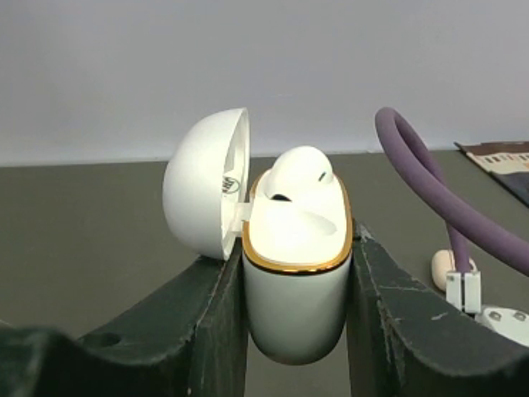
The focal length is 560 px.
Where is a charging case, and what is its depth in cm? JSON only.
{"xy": [297, 240], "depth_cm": 11.2}
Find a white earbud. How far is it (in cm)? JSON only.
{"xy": [301, 173], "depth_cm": 13.3}
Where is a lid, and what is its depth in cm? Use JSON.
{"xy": [206, 177], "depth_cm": 11.0}
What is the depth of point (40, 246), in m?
0.497
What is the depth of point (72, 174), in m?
0.602
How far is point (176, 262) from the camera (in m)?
0.513
